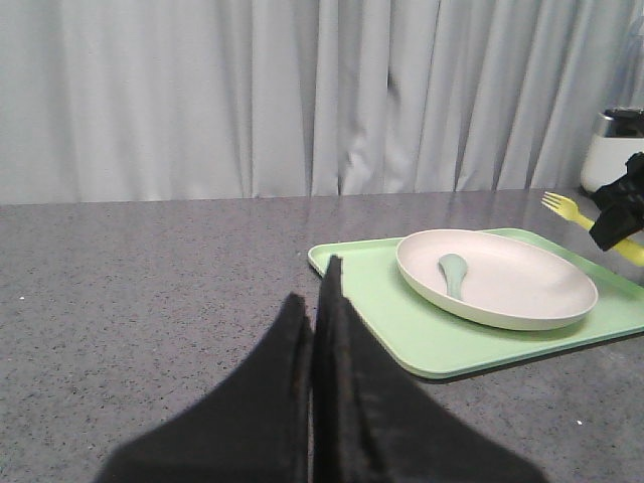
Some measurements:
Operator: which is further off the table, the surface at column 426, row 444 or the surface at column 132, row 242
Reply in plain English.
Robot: The one that's higher is the surface at column 426, row 444.
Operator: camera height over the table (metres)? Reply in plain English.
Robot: The camera is 0.271 metres above the table.
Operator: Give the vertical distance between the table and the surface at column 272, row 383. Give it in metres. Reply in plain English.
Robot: The surface at column 272, row 383 is 0.219 metres above the table.
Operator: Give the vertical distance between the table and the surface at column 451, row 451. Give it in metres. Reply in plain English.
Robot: Relative to the table, the height of the surface at column 451, row 451 is 0.224 metres.
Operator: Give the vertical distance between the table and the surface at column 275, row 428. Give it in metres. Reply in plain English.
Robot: The surface at column 275, row 428 is 0.223 metres above the table.
